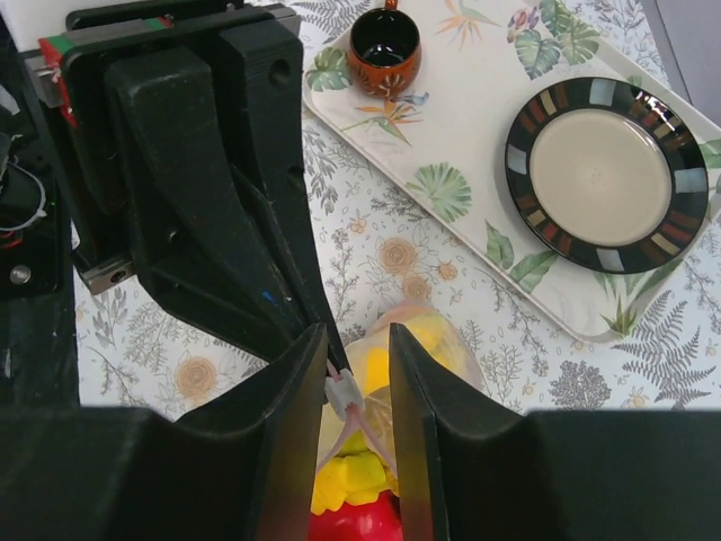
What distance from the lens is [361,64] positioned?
44.7cm

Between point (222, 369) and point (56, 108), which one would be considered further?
point (222, 369)

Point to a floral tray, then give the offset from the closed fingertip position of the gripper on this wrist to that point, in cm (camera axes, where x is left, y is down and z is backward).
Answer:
(473,147), offset (-12.7, -16.2, -34.2)

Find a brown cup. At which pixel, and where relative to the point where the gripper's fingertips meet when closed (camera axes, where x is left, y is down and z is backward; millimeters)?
(383,45), offset (-26, -271, -333)

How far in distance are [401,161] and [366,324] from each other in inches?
7.14

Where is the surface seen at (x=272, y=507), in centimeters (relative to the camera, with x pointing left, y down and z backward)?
(1.4, 3.5, -6.7)

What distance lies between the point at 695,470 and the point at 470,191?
1.546 ft

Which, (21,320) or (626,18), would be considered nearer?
(21,320)

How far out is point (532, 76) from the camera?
514 mm

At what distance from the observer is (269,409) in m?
0.076

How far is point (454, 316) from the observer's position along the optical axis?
458 millimetres

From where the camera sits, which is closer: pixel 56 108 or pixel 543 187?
pixel 56 108

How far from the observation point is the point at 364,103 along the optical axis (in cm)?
50.0

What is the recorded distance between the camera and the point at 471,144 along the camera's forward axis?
19.36 inches

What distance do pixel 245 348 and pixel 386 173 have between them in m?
0.343

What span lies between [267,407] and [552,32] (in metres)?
0.604

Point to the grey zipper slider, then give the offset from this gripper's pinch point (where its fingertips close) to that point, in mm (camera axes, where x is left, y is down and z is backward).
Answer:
(344, 391), offset (5, 22, -7)

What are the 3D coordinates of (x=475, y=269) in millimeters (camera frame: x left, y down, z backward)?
(-122, -6, -470)

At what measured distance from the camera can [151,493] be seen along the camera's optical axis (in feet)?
0.113

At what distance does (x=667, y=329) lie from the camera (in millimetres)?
464

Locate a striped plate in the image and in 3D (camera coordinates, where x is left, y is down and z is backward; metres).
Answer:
(608, 175), at (-0.271, -0.109, -0.480)
